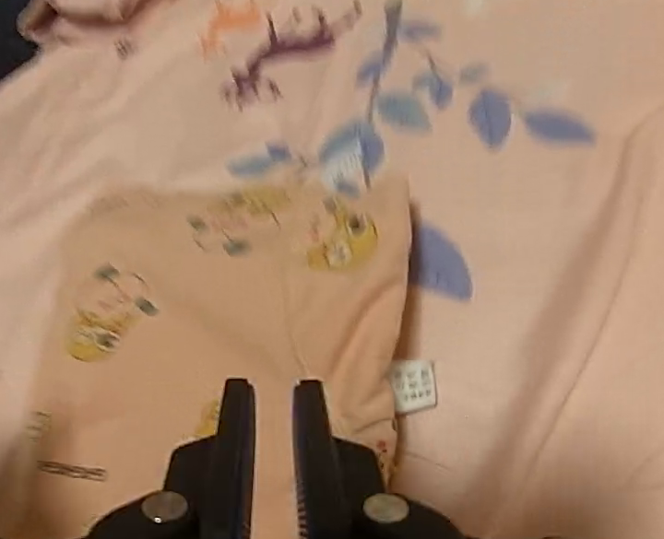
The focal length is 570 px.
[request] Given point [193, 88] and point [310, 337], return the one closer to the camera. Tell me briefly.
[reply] Between point [310, 337] and point [193, 88], the nearer to the camera turns out to be point [310, 337].
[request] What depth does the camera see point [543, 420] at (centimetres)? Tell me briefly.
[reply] The camera is separated from point [543, 420] by 19.5 centimetres.
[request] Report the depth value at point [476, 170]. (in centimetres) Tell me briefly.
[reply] The camera sees point [476, 170] at a depth of 27.7 centimetres.
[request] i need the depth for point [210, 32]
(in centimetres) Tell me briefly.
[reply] From where the picture was taken, point [210, 32] is about 44.1 centimetres away.
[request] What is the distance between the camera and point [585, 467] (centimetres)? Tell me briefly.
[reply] In camera coordinates, point [585, 467] has a depth of 18.0 centimetres.
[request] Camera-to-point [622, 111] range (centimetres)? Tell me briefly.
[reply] Point [622, 111] sits 27.0 centimetres from the camera.
